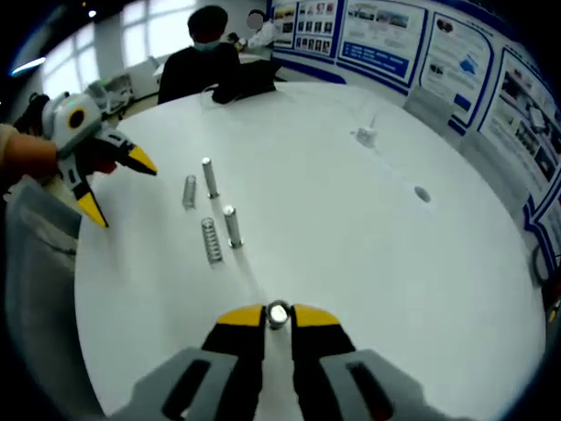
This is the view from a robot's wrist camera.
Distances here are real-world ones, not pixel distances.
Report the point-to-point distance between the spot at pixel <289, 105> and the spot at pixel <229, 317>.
~54.2 centimeters

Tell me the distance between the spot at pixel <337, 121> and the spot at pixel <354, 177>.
~23.3 centimeters

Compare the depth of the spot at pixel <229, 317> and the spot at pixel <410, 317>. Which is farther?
The spot at pixel <410, 317>

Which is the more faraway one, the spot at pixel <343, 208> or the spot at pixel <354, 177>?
The spot at pixel <354, 177>

